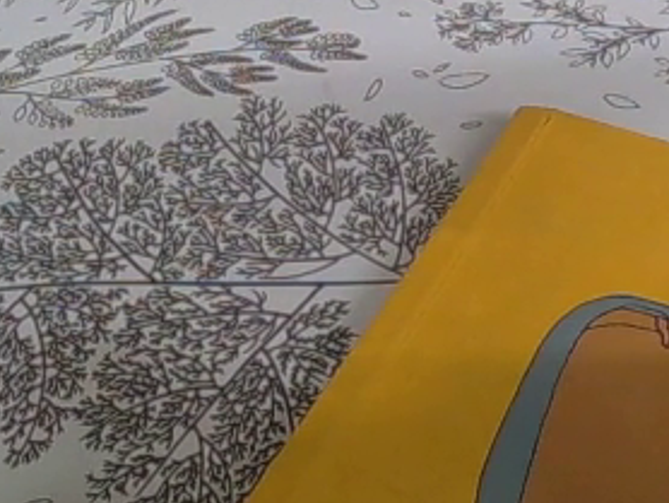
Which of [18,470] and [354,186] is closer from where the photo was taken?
[18,470]

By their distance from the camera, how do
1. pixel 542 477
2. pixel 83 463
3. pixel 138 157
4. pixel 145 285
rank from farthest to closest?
1. pixel 138 157
2. pixel 145 285
3. pixel 83 463
4. pixel 542 477

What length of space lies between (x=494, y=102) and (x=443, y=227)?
0.155 ft

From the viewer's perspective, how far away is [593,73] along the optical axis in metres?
0.213

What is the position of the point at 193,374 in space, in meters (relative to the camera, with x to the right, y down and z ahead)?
(-0.027, 0.023, 0.183)

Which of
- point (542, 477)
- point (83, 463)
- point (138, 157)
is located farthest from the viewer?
point (138, 157)

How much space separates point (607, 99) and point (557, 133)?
0.030 m

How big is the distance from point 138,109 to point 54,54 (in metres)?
0.034

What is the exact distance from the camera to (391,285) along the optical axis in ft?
0.617

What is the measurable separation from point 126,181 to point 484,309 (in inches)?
3.60

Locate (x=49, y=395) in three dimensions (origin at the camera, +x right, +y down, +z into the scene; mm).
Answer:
(-55, 28, 185)

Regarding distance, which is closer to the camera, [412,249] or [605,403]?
[605,403]

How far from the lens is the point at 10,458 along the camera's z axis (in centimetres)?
17.9

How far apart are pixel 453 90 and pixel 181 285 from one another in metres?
0.076

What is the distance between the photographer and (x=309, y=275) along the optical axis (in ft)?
0.631

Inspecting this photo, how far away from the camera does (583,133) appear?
0.602 ft

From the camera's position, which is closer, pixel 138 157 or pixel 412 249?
pixel 412 249

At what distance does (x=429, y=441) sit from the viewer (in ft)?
0.504

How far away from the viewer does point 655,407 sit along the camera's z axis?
0.485 feet

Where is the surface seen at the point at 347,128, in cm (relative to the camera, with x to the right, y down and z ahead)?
(0.3, -2.8, 21.3)

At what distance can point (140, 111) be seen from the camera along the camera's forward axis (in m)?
0.226

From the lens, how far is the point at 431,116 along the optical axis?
0.212 meters

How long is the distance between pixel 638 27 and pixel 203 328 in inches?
4.88
